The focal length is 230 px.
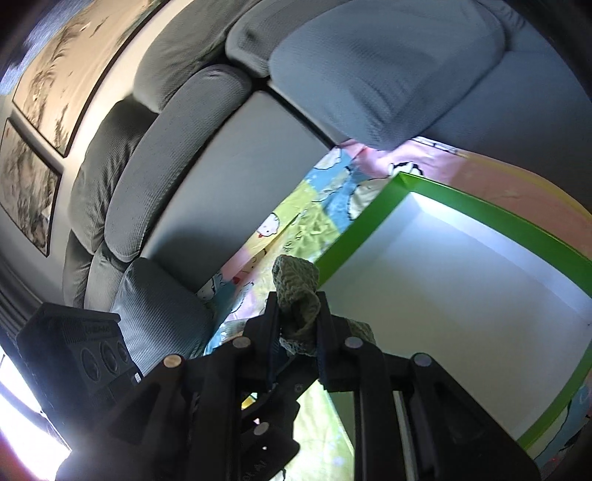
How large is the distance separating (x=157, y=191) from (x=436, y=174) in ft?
2.118

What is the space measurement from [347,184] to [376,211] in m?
0.216

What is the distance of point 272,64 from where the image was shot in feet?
1.239

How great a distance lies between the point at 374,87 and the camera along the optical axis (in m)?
0.306

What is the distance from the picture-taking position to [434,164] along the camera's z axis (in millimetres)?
294

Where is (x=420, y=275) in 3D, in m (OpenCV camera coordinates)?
(0.131, 0.036, 0.217)

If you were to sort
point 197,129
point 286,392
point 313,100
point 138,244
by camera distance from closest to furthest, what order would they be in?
point 286,392, point 313,100, point 197,129, point 138,244

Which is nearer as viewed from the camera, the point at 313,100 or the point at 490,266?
the point at 490,266

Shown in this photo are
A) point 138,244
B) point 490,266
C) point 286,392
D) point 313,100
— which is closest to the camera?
point 286,392

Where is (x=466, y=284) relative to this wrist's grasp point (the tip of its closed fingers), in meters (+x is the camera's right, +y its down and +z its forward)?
(0.158, 0.003, 0.040)

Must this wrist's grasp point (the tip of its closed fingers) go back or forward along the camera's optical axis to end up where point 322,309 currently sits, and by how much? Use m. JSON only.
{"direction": "back", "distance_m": 0.034}

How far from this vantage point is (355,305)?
0.861ft

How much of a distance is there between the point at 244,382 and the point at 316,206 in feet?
1.506

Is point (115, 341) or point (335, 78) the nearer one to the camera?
point (115, 341)

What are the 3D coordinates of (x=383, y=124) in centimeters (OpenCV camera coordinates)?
(14.5, -20.0, 32.9)

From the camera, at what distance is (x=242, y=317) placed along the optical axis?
0.482 m

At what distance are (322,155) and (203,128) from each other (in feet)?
1.034

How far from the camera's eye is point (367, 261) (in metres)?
0.280

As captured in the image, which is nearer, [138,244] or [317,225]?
[317,225]

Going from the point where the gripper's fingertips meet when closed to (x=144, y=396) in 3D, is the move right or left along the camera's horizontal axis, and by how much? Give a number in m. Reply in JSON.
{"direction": "left", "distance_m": 0.049}

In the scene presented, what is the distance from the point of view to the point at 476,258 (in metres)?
0.171

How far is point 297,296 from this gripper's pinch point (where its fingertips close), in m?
0.036

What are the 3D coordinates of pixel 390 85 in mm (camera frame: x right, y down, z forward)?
(159, -271, 301)

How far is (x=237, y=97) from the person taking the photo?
47.1cm

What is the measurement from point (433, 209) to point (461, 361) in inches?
6.70

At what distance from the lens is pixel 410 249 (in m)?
0.246

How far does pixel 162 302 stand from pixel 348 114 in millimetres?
627
